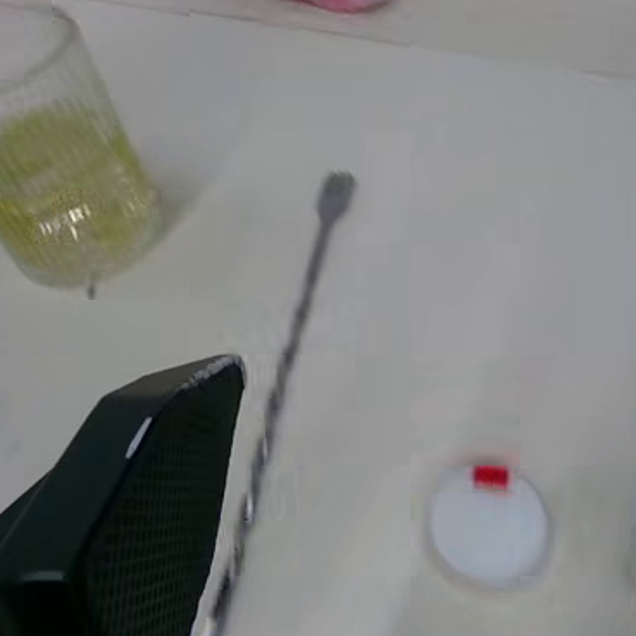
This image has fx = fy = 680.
is the white cap @ <490, 526> thinner than 0.07 m across
Answer yes or no.
=> Yes
I want to know how far the white cap @ <490, 526> is from the camera. Tell me briefly.
=> Maybe 0.213 m.
